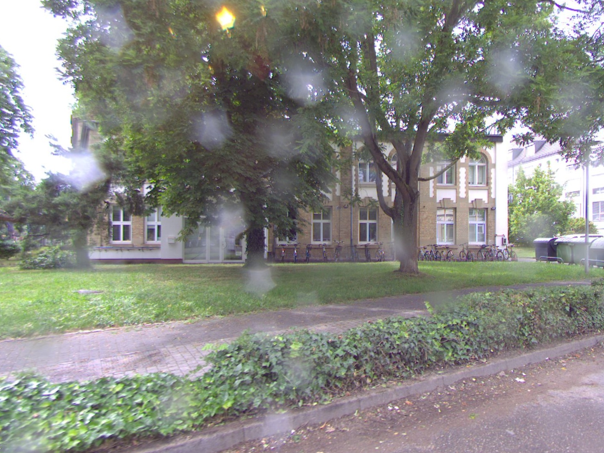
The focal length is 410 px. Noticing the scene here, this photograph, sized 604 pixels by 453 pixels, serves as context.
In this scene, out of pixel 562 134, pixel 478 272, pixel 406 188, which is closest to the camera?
pixel 562 134

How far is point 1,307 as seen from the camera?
758 cm

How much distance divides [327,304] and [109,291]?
489cm

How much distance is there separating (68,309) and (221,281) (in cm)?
396

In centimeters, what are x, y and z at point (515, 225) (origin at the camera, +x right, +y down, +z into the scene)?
(2060, -11, 3735)

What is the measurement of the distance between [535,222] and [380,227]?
867 inches

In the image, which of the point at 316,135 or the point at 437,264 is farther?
the point at 437,264

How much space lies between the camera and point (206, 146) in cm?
1232

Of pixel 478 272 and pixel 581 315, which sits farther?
pixel 478 272

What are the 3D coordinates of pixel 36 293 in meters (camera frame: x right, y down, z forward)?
(-5.72, 1.41, 9.39)

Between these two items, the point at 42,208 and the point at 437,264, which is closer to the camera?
the point at 437,264

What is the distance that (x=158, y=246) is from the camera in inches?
898

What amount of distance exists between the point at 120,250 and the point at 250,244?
9.52 m

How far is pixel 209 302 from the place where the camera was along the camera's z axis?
7.70m

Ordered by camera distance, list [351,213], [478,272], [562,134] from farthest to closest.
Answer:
[351,213], [478,272], [562,134]

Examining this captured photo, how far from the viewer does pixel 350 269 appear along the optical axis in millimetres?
13506

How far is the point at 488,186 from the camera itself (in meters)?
25.0

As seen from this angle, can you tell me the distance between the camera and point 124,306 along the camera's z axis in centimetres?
751

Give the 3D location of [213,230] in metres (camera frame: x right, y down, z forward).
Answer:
(-5.20, 0.22, 24.79)

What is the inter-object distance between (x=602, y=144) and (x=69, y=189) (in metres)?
19.2

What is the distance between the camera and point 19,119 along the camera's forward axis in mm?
30794

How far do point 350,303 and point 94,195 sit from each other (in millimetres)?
13498

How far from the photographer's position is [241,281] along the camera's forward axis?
10765 millimetres
